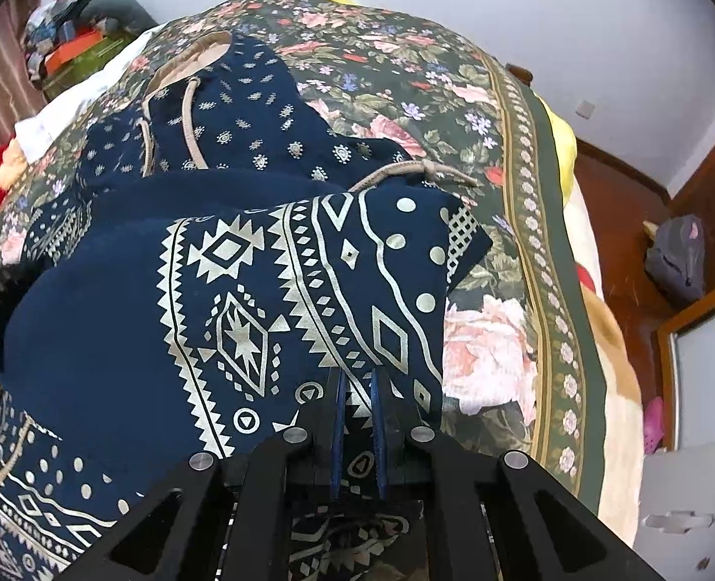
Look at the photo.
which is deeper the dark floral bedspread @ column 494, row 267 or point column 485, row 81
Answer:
point column 485, row 81
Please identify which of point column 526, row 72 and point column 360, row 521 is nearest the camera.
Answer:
point column 360, row 521
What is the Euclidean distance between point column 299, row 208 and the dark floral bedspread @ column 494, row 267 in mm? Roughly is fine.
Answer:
102
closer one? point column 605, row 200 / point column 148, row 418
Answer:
point column 148, row 418
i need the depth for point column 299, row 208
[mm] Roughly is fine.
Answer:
137
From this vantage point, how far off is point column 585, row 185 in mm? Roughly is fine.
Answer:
1069
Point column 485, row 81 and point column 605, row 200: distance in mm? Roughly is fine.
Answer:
1273
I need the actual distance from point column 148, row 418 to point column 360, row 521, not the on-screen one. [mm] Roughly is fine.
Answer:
103
